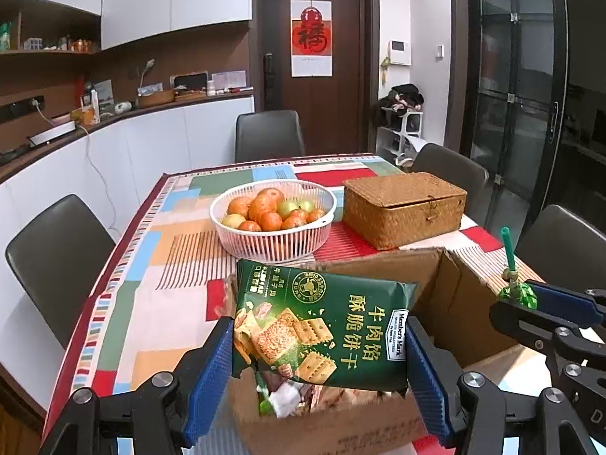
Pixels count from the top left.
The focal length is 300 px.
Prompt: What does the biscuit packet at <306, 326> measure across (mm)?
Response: Roughly 46 millimetres.

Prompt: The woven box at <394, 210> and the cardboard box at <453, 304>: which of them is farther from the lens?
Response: The woven box.

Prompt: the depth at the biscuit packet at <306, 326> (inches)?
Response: Roughly 4.5 inches.

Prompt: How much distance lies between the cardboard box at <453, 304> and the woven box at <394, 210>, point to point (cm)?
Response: Roughly 26.7 centimetres.

